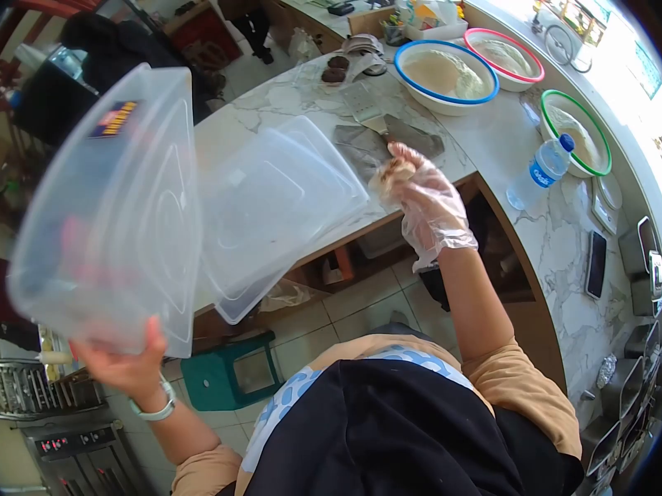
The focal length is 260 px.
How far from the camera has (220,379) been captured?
2.803ft

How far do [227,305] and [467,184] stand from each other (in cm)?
60.5

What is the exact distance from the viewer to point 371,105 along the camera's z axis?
1.871 feet

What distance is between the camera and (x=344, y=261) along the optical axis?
3.436 feet

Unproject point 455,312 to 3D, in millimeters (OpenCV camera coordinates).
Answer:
(173, 87, 315)

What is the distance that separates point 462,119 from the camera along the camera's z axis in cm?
52.5

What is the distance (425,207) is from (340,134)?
39.1cm

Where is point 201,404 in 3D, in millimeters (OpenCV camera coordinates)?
(-554, 691, 856)

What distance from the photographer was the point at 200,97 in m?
1.360

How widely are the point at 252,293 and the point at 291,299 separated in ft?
1.670

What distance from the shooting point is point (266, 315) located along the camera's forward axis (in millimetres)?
1352

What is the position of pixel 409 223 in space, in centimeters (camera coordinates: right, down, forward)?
(9.7, -3.1, 30.3)

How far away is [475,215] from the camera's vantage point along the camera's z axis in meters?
0.694

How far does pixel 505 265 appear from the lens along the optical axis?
0.691m

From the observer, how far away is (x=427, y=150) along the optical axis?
1.643ft
